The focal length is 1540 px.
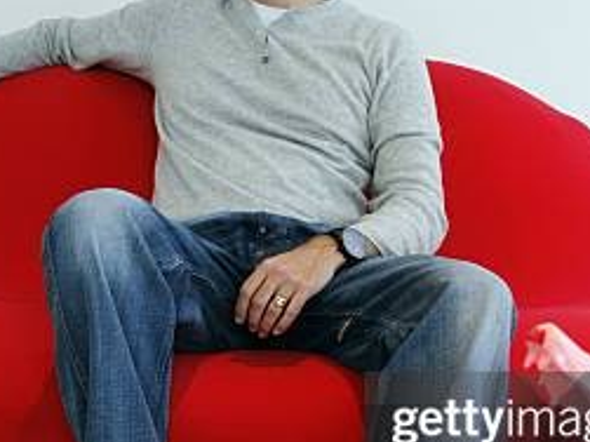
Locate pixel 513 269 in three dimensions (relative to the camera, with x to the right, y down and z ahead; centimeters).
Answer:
(35, 8, 249)

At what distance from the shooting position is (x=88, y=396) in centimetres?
181

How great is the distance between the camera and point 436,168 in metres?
2.27

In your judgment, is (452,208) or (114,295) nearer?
(114,295)

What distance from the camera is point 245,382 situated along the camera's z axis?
1.93 m

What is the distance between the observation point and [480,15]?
323 cm

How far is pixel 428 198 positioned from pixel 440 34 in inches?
43.8

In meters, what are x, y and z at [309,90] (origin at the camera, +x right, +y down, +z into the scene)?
(0.02, -0.20, 2.39)

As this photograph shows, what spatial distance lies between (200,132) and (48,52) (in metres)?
0.42

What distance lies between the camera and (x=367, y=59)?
2.42 m

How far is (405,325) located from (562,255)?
693 mm

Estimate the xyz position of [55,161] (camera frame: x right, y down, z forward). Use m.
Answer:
(-0.40, -0.10, 2.59)

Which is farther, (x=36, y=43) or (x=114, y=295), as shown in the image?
(x=36, y=43)

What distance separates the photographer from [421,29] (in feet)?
10.6

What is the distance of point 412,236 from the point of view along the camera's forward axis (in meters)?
2.10

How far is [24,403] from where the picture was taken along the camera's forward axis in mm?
1936

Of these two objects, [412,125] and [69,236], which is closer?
[69,236]

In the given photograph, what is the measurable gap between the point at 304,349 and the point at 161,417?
0.82ft

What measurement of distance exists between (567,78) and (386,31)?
884mm

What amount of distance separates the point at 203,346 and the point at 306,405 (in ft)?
0.62

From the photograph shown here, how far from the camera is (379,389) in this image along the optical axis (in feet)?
6.18
